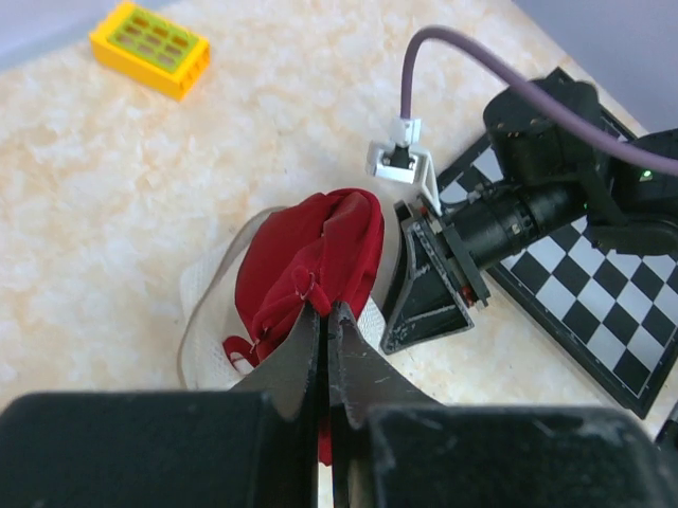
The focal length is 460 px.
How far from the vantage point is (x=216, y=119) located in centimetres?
47.9

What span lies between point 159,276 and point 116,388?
10.0 centimetres

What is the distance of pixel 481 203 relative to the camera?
367mm

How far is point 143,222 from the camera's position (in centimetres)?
42.0

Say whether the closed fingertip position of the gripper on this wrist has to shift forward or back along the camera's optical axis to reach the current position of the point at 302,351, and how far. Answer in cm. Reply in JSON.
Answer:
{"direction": "back", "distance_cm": 4.9}

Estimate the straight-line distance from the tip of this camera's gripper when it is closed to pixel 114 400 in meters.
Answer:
0.117

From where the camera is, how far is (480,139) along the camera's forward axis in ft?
1.758

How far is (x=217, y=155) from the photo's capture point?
18.28 inches

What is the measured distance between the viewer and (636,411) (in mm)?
461

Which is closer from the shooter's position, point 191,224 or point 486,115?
point 486,115

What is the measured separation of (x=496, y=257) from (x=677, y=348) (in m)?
0.290

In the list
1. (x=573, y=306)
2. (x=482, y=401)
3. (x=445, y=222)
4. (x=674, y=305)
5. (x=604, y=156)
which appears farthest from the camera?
(x=674, y=305)

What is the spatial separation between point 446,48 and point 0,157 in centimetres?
52.8

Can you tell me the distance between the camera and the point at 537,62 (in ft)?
2.110

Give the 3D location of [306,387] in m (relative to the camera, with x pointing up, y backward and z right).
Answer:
(-0.024, -0.081, -0.006)

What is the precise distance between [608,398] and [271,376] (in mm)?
508

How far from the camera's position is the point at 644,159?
270mm

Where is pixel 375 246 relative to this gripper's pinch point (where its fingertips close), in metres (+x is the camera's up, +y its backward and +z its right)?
(0.022, -0.003, 0.016)

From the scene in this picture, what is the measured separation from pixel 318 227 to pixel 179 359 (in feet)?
0.886

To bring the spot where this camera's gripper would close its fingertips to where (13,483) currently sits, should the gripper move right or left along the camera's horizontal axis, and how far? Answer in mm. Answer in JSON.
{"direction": "left", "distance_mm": 18}

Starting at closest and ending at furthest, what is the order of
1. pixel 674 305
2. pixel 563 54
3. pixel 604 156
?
pixel 604 156 → pixel 674 305 → pixel 563 54

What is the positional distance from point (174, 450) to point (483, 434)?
0.85 inches

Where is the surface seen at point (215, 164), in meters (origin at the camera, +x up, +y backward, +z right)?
(0.091, -0.460, -0.125)

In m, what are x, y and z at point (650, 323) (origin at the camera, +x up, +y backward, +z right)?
(-0.076, -0.503, 0.339)

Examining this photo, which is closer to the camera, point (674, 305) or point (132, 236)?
point (132, 236)

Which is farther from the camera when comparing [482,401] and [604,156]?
[482,401]

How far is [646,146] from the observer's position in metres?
0.328
